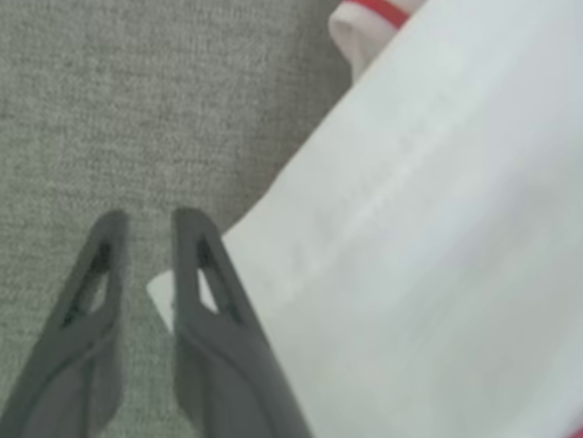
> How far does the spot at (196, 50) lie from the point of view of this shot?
~14.6 cm
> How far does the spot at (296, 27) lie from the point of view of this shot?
~15.5 cm
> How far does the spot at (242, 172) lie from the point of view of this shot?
~14.7 cm
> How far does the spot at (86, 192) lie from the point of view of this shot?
~13.5 cm
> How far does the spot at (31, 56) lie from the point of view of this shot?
~13.2 cm
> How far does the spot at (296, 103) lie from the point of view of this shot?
~15.3 cm
